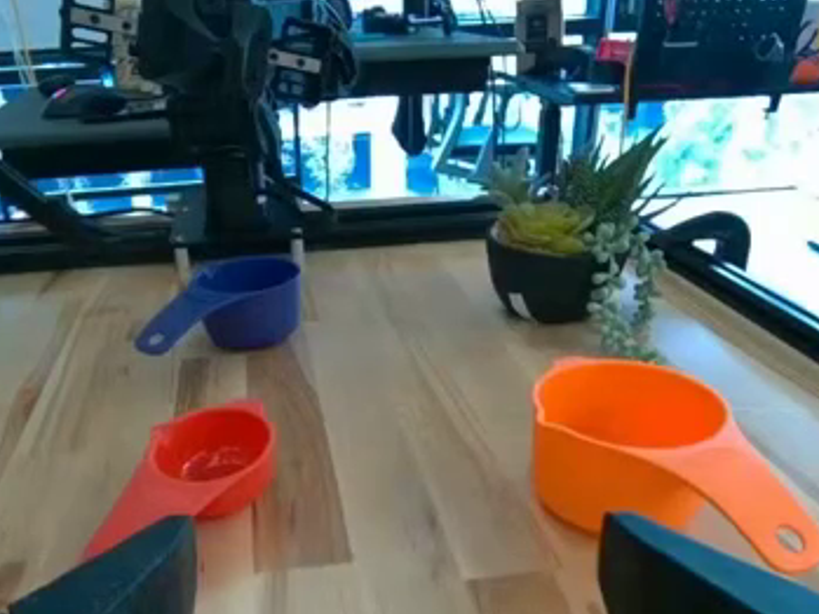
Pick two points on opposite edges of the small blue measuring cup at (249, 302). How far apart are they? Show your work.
Real span ≈ 8.9 cm
Endpoints: (168, 306), (300, 301)
Span in pixels = √((300 - 168)² + (306 - 301)²) = 132 px
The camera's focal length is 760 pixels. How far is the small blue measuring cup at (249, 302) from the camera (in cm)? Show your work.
Distance = focal length × real span / span in pixels = 760 × 8.9 / 132 = 51.2 cm
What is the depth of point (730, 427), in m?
0.315
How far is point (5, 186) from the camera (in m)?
0.667
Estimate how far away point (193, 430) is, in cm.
38.5
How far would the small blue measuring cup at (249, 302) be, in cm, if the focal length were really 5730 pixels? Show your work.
Distance = focal length × real span / span in pixels = 5730 × 8.9 / 132 = 386.3 cm
